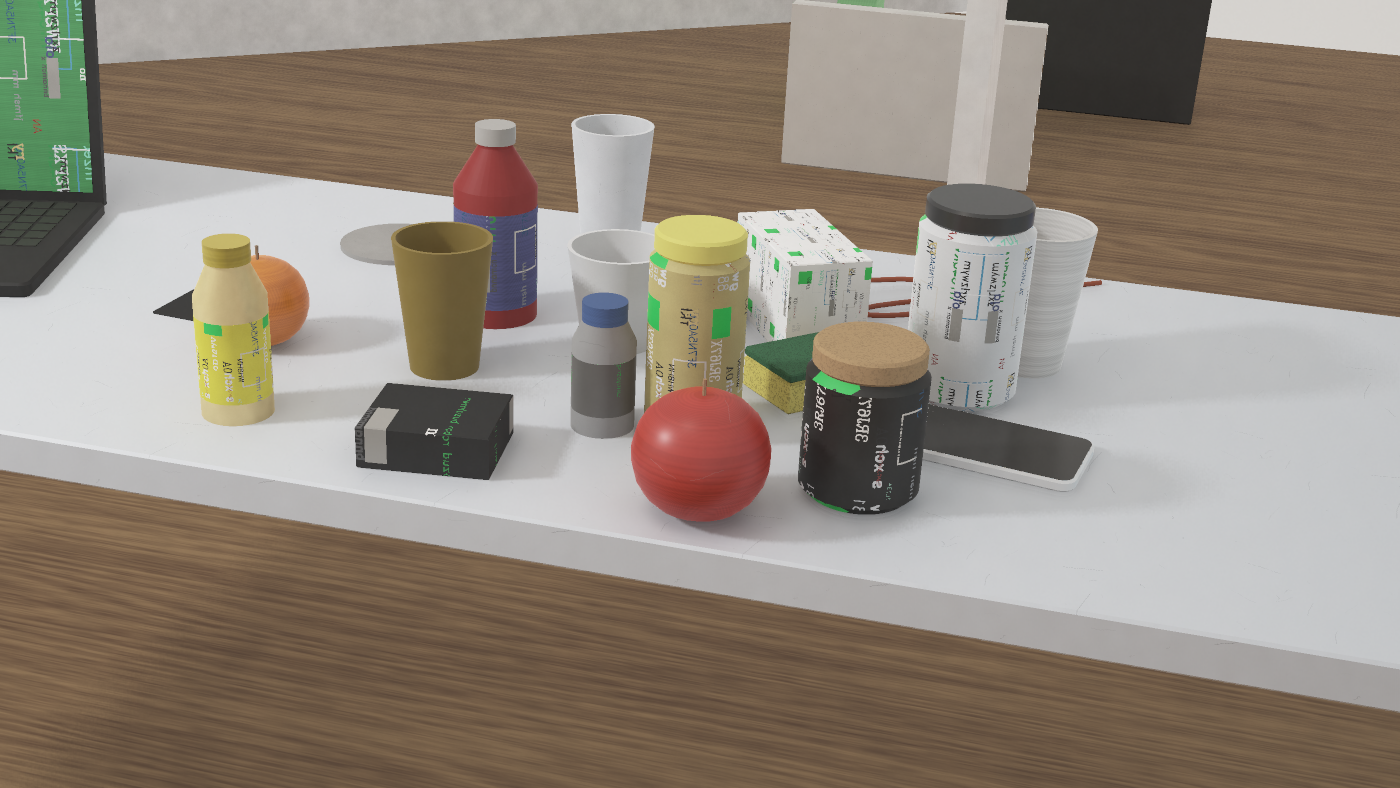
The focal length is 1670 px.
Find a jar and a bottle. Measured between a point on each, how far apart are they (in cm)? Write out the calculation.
Jar: pixel (973, 291), depth ≈ 112.4 cm
Bottle: pixel (506, 213), depth ≈ 122.8 cm
Gap across the image ≈ 33.3 cm
Depth gap = 122.8 − 112.4 = 10.4 cm
Distance = √(gap across the image² + depth gap²) = √(33.3² + 10.4²) = 34.9 cm
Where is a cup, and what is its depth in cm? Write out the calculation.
Pixel: (443, 295)
Edges: (400, 301), (485, 301)
Size in the image = 485 − 400 = 85 px
Actual size ≈ 5.8 cm
Depth = focal length × actual size ÷ size in the image = 1670 × 5.8 ÷ 85 = 114.0 cm
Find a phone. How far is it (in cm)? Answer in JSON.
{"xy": [1005, 449], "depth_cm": 109.5}
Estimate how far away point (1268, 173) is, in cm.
397.2
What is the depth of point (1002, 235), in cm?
111.4
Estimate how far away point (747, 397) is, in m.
1.172
